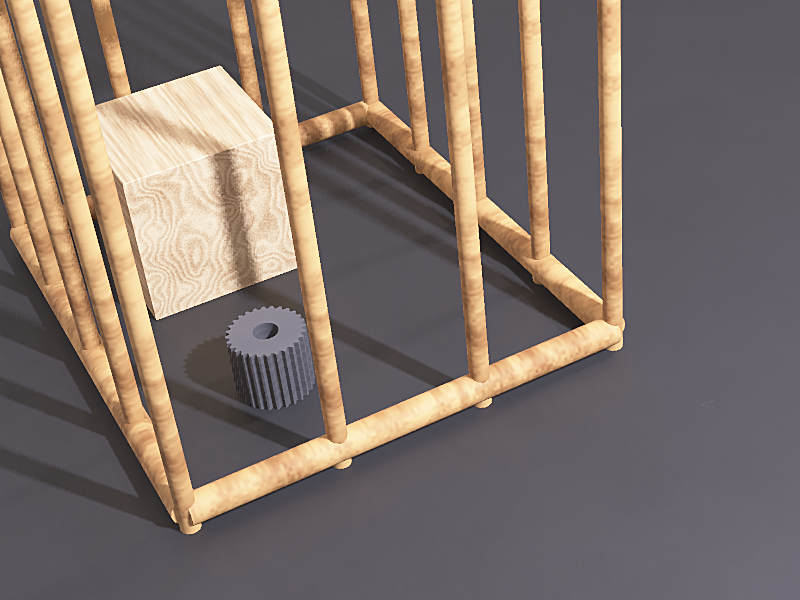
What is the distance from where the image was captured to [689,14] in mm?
689

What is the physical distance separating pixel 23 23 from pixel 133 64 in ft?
1.029

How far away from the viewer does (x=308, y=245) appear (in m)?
0.417

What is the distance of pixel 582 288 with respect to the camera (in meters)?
0.512

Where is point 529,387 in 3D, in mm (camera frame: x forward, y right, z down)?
(492, 43, 29)

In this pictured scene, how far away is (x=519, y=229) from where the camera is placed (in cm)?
54.5

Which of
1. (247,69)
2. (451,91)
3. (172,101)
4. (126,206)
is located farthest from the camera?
(247,69)

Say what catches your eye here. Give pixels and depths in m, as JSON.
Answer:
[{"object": "block", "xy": [197, 189], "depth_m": 0.519}]

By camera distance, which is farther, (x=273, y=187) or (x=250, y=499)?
(x=273, y=187)

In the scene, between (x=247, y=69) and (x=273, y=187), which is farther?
(x=247, y=69)

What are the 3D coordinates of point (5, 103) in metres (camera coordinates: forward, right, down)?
(0.500, -0.133, -0.066)

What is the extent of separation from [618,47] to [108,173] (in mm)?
156

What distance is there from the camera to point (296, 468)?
45.8 centimetres

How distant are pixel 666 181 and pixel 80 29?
320mm

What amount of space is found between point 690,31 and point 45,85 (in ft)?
1.184

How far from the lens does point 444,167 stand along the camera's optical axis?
58.3 cm

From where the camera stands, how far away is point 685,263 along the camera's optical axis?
537 millimetres

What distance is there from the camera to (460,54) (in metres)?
0.408
